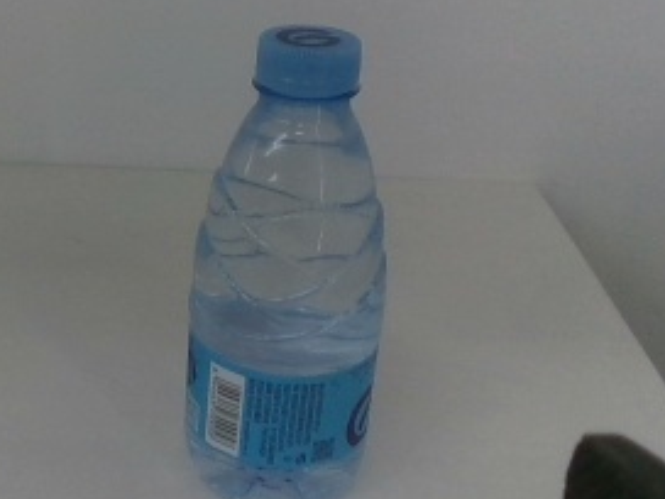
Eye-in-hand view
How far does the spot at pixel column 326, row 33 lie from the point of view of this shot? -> 34.2 cm
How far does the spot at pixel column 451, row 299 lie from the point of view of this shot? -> 53.8 cm
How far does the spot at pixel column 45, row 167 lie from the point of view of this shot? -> 62.5 cm
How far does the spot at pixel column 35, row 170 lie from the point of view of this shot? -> 62.1 cm
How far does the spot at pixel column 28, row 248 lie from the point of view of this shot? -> 53.5 cm
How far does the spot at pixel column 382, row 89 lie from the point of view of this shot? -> 62.6 cm
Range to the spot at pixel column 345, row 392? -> 36.9 cm
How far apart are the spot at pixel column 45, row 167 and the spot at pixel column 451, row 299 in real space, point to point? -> 24.7 cm
